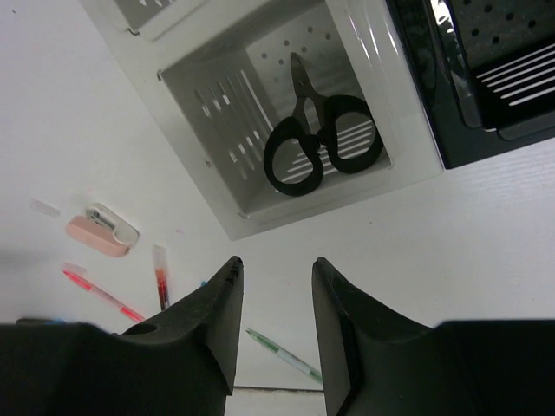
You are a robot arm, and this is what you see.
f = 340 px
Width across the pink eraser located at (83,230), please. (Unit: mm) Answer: About 24 mm
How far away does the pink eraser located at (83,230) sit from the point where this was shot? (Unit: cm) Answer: About 34.8 cm
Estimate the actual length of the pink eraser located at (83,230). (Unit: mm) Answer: About 63 mm
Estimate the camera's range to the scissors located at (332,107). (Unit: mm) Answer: About 173 mm
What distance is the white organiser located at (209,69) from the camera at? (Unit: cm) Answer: About 17.0 cm
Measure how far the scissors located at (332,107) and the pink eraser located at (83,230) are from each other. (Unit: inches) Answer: About 11.7 in
